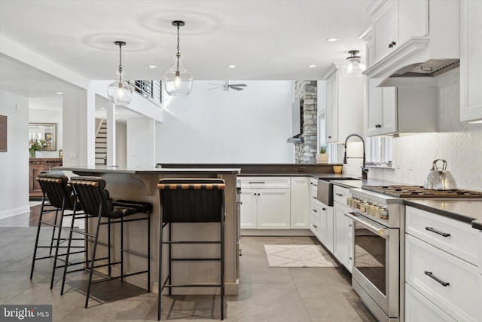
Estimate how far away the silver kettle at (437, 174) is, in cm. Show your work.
Edge pixels: (423, 185), (456, 185)
Physical size ~ 23.6 cm
Size in pixels = 456 - 423 = 33 px
Focal length ~ 380 px
Distance from the camera = focal length * physical size / size in pixels = 380 * 23.6 / 33 = 271.8 cm
